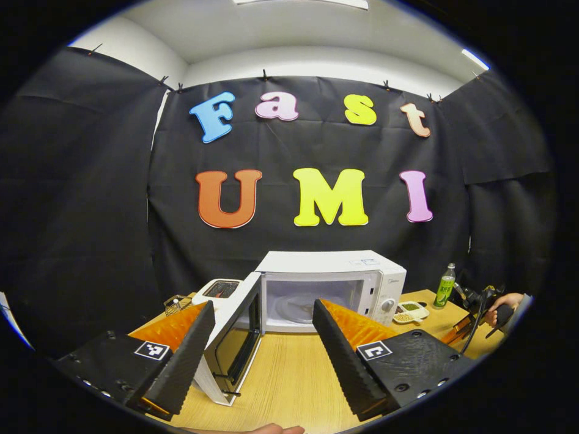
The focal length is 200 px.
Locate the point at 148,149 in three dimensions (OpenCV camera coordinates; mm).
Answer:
(-691, -394, 737)

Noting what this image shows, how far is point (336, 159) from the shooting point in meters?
0.863

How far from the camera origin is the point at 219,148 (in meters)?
0.854

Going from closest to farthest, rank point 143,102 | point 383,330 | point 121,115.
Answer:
1. point 383,330
2. point 121,115
3. point 143,102

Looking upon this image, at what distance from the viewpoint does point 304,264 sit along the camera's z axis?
527 mm

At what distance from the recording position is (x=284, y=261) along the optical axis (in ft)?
1.829

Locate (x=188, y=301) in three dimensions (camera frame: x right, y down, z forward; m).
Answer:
(-0.310, 0.304, 0.501)

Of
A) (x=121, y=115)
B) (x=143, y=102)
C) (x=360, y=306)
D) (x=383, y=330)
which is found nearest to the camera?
(x=383, y=330)

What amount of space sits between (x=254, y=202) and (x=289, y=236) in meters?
0.229

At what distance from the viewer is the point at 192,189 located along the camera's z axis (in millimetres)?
829

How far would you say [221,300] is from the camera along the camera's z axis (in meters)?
0.421

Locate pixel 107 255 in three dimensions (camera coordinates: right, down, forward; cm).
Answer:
(-74.7, 18.0, 53.3)

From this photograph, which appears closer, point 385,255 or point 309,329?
point 309,329

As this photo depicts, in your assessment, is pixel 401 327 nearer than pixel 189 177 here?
Yes

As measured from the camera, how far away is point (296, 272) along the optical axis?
17.53 inches

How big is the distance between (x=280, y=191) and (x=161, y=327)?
0.796m

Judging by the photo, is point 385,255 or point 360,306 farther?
point 385,255

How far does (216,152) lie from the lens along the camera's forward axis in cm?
85.2

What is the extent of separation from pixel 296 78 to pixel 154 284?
4.979 ft

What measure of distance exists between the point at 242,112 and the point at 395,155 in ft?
2.731

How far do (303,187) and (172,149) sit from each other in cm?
69.1

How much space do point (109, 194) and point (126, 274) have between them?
1.356 feet

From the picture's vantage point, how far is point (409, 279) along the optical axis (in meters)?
0.812
